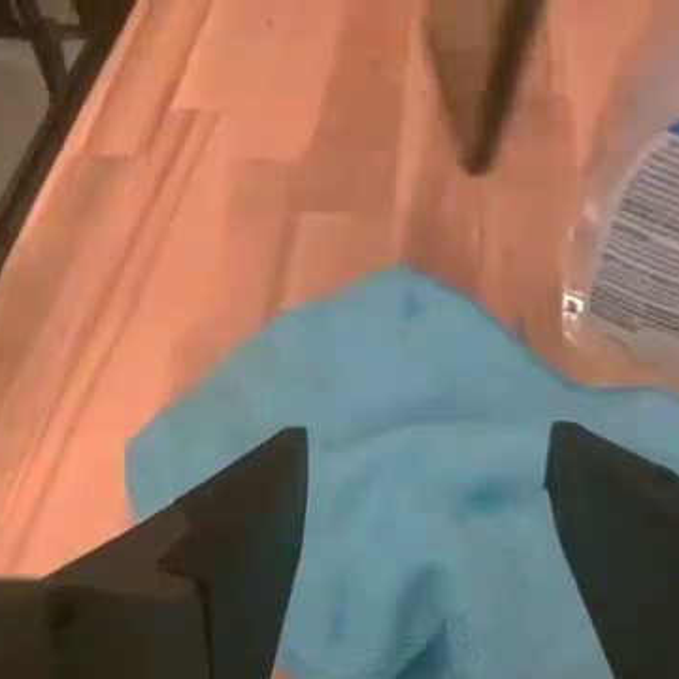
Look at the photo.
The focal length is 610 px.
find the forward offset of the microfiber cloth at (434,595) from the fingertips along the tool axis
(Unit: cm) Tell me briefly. 6.0 centimetres.
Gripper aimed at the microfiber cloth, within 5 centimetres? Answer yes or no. no
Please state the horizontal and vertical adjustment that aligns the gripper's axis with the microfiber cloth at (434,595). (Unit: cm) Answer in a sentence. You'd move 1.1 centimetres right and 8.9 centimetres down.
